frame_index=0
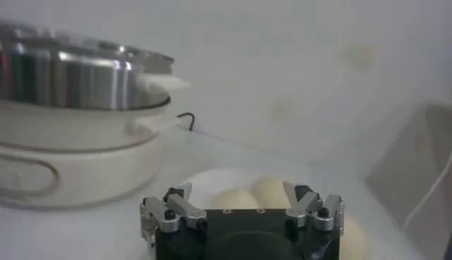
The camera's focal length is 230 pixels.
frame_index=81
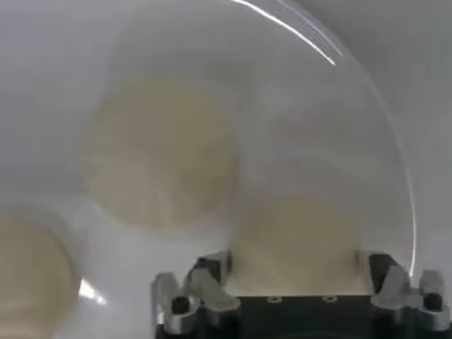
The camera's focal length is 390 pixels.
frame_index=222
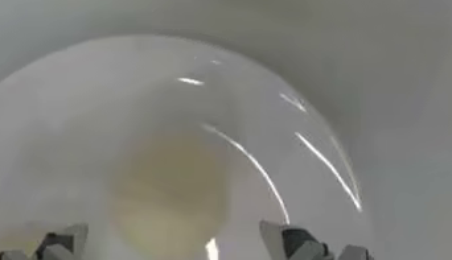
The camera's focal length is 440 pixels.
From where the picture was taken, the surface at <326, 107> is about 13 in away.
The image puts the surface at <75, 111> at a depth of 10 in.
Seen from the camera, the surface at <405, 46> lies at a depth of 14 in.
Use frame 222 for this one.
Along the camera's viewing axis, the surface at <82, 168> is 11 in out.
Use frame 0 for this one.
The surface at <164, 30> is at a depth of 27 in.
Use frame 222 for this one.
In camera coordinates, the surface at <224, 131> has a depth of 12 in.
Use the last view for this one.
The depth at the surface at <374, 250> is 14 in.
